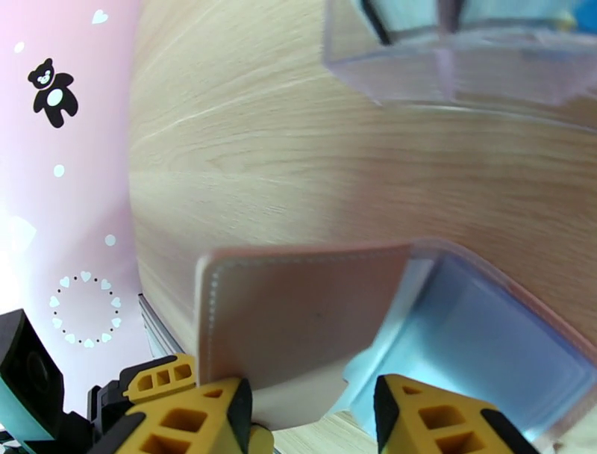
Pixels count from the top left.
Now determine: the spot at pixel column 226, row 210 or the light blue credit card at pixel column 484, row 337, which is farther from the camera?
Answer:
the spot at pixel column 226, row 210
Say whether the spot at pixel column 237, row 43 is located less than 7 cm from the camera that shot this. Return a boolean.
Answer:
false
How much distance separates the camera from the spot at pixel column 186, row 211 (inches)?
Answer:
roughly 10.3 in
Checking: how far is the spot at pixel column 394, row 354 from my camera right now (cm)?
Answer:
roughly 11.5 cm
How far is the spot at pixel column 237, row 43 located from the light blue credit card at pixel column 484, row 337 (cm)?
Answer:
roughly 20.1 cm
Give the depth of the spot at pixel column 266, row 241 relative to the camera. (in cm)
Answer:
roughly 17.5 cm
